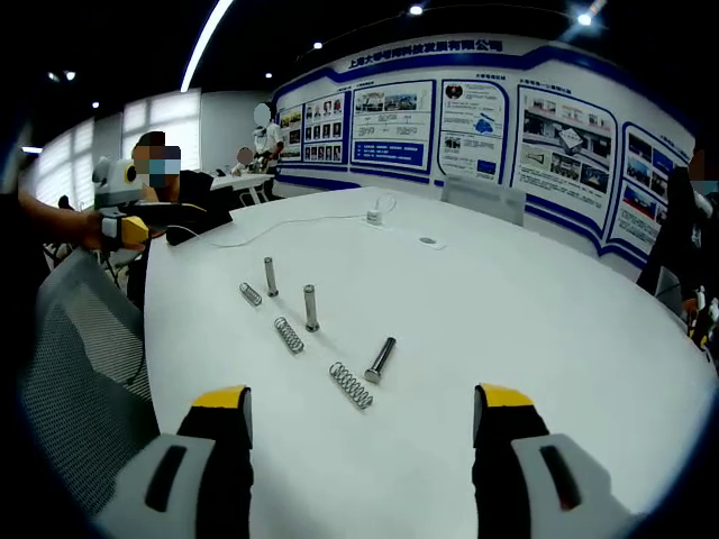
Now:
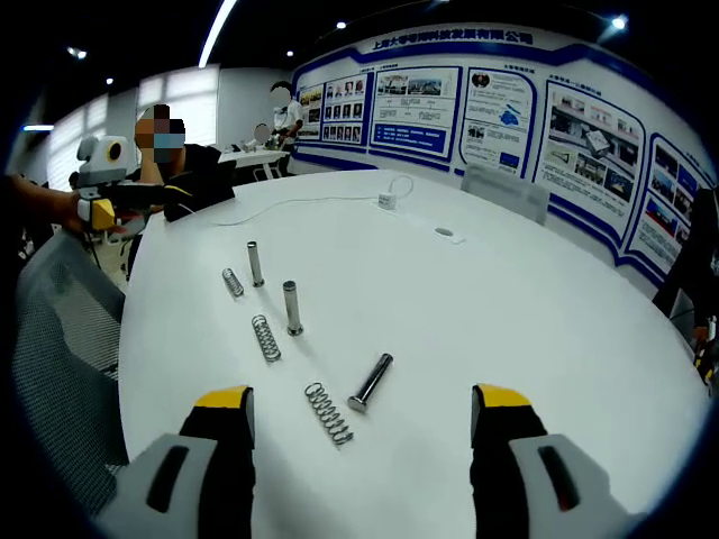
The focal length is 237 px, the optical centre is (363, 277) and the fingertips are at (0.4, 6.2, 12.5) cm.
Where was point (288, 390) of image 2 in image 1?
[312, 373]
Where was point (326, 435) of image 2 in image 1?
[351, 403]
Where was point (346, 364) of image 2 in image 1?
[359, 348]
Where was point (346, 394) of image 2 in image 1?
[362, 370]
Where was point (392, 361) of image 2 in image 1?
[395, 343]
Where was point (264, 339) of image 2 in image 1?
[288, 336]
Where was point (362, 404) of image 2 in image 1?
[377, 375]
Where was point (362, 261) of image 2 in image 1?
[360, 270]
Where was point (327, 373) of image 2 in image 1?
[344, 356]
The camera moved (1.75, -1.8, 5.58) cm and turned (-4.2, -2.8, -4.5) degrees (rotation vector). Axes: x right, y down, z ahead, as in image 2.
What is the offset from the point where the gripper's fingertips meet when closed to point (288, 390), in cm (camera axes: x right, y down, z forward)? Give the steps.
Same point in image 1: (312, 373)
Lens distortion: too large to triangulate
Estimated depth ≈ 17.2 cm
Right of the camera ≈ -6.2 cm
Down from the camera ≈ 9.3 cm
Offset = (right, down, depth) - fingertips = (-6.2, 9.3, 17.2) - (0.4, 6.2, 12.5) = (-6.6, 3.1, 4.7) cm
Between the fingers? no
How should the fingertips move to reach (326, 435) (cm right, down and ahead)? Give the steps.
Same point in image 1: (351, 403)
Lens distortion: too large to triangulate
Estimated depth ≈ 14.4 cm
Right of the camera ≈ -2.7 cm
Down from the camera ≈ 11.6 cm
Offset = (right, down, depth) - fingertips = (-2.7, 11.6, 14.4) - (0.4, 6.2, 12.5) = (-3.1, 5.4, 1.9) cm
Between the fingers? no
